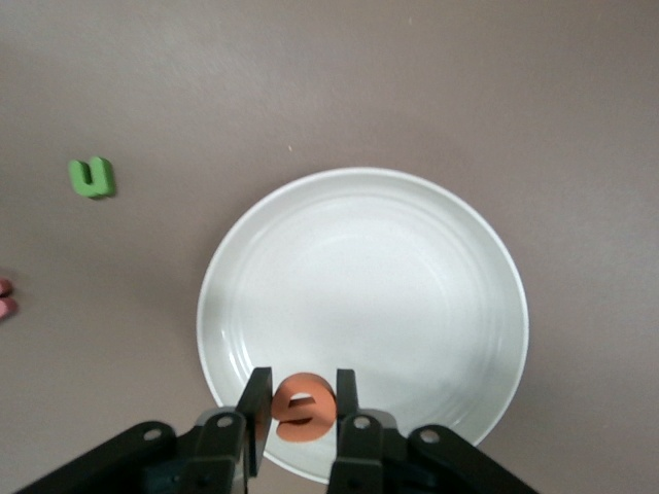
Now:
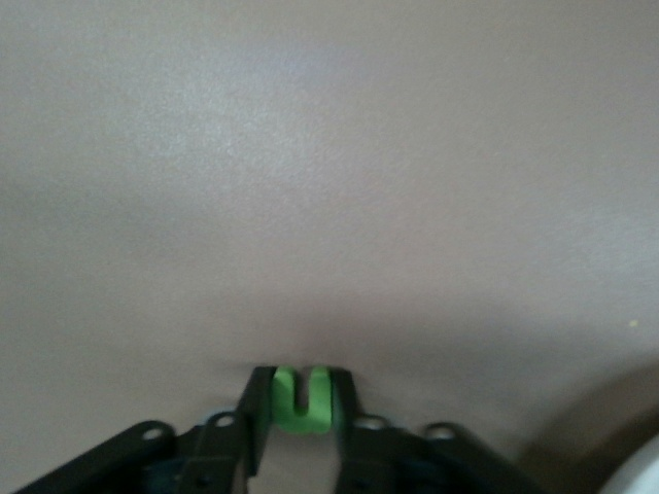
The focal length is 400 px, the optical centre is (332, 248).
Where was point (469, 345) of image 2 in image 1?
[193, 153]
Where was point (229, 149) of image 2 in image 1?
[58, 18]
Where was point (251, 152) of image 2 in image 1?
[72, 22]
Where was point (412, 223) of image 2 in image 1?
[165, 76]
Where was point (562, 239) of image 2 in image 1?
[252, 93]
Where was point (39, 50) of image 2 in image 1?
out of view
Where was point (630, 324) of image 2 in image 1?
[286, 149]
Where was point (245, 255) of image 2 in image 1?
[67, 87]
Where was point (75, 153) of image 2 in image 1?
out of view
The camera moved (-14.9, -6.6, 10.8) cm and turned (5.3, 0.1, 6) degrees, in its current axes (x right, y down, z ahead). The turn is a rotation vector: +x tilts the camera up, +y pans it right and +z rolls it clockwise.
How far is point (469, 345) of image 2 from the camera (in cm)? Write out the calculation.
Match in image 1: (193, 153)
Lens distortion: small
Corrected for the turn = (193, 153) rotated by (-5.3, -0.1, -6) degrees = (187, 206)
Shift in x = 187 - 469 = -282 px
Pixels from centre = 187 - 332 = -145 px
Depth = (focal length * move right - pixels from centre * move ahead) / shift = (400 * (-14.9) - (-145) * 10.8) / (-282) = (-5960 - (-1566)) / (-282) = -4394 / (-282) = 15.6 cm
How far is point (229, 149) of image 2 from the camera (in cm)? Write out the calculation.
Match in image 1: (58, 18)
Lens distortion: small
Corrected for the turn = (58, 18) rotated by (-5.3, -0.1, -6) degrees = (49, 93)
Shift in x = 49 - 229 = -180 px
Pixels from centre = 49 - 332 = -283 px
Depth = (focal length * move right - pixels from centre * move ahead) / shift = (400 * (-14.9) - (-283) * 10.8) / (-180) = (-5960 - (-3056.4)) / (-180) = -2903.6 / (-180) = 16.1 cm
